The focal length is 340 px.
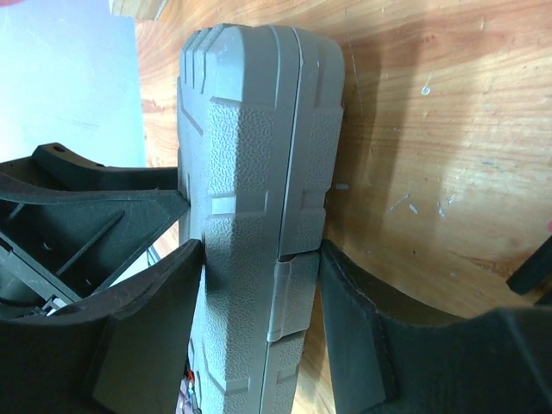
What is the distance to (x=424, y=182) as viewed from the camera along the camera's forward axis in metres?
0.11

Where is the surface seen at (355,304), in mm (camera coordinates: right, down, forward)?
(20, 24, 82)

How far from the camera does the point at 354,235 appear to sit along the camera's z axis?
0.15 meters

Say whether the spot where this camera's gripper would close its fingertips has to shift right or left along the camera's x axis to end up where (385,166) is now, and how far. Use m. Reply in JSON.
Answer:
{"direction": "right", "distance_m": 0.049}

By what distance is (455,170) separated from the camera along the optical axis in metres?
0.10

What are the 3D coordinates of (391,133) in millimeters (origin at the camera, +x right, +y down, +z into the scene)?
(43, -26, 124)

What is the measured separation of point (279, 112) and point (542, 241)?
7.9cm

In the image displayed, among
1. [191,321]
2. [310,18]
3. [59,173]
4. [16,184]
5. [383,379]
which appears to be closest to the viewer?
[383,379]

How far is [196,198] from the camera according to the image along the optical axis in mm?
143

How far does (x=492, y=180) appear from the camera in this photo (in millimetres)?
95

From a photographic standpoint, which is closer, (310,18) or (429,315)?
(429,315)

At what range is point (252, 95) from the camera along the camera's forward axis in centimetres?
9.9

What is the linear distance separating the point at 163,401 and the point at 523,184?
0.12 metres

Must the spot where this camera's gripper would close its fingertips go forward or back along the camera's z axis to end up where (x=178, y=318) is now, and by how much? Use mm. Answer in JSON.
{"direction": "back", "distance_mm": 37}

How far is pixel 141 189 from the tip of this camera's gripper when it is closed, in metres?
0.12

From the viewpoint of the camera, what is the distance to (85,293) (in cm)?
18.8

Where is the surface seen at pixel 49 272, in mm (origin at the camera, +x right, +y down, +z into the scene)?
(-121, 37, 180)

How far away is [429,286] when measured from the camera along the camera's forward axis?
117 mm

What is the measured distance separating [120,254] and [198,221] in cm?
7.9

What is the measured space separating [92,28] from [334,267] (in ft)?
2.08

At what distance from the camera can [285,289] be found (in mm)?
133

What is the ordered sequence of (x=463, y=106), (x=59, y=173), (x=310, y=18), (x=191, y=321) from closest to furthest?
(x=463, y=106)
(x=191, y=321)
(x=310, y=18)
(x=59, y=173)

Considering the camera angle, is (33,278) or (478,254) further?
(33,278)

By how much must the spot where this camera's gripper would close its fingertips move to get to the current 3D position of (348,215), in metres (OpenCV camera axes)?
(0.040, -0.015, 0.000)

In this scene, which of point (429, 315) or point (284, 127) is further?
point (284, 127)

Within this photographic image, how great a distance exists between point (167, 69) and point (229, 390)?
0.36m

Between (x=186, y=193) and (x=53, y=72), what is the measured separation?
1.729 ft
